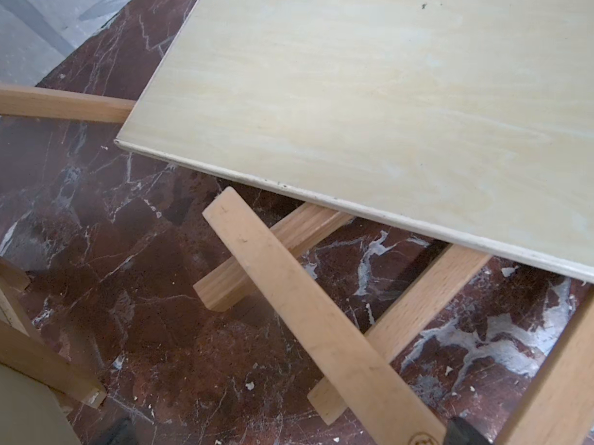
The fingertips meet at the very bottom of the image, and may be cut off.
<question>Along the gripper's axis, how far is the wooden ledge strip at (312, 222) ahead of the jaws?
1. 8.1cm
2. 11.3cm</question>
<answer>2</answer>
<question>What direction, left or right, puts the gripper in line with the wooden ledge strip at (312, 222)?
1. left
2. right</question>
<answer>2</answer>
